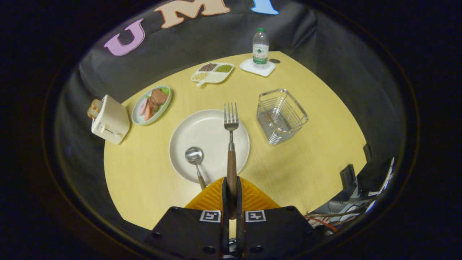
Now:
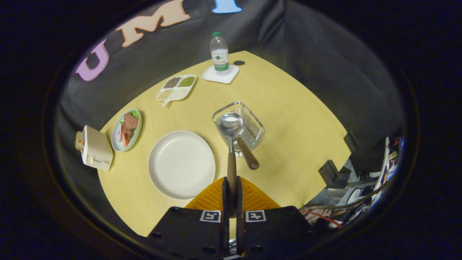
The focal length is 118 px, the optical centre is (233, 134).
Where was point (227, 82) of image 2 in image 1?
[264, 75]
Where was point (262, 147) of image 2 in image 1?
[295, 139]
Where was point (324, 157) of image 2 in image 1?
[345, 161]
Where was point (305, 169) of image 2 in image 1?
[329, 169]
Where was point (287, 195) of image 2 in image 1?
[309, 192]
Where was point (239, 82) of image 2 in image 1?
[275, 77]
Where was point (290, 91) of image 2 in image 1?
[322, 94]
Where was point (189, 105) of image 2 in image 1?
[225, 89]
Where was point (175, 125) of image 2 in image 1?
[208, 106]
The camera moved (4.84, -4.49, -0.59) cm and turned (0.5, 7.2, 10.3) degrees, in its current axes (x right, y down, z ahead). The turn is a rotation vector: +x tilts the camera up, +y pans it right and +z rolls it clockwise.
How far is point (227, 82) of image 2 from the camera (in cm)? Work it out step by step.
Match in image 1: (264, 75)
Lens distortion: too large to triangulate
Depth: about 42.1 cm
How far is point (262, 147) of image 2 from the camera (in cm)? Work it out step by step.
Match in image 1: (295, 139)
Lens distortion: too large to triangulate
Depth: about 30.5 cm
